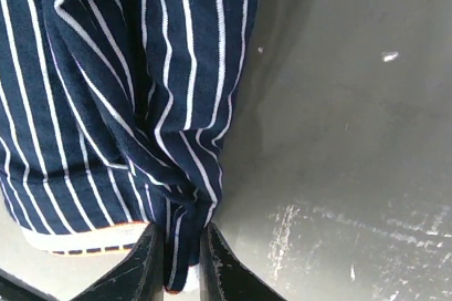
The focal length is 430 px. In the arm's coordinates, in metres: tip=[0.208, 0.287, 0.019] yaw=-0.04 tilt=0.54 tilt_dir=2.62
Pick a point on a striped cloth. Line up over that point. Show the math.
Striped cloth: pixel (98, 19)
Going straight down, the gripper lands at: (197, 213)
Error right in the image: about -0.017 m
Error up in the image: about 0.072 m
Image right, in the arm's axes = (cos(yaw), sin(yaw)) = (cos(-0.04), sin(-0.04)) = (0.999, -0.040)
Image up, in the arm's axes = (-sin(yaw), cos(yaw)) = (0.040, 0.999)
Move = error right * image right + error up * image up = -0.017 * (0.999, -0.040) + 0.072 * (0.040, 0.999) = (-0.014, 0.073) m
New position = tip + move = (0.208, 0.287) + (-0.014, 0.073) = (0.194, 0.360) m
Length of the move = sqrt((-0.014)^2 + 0.073^2) = 0.074 m
Lined up before moving (within 0.02 m)? 0.074 >= 0.02, so no
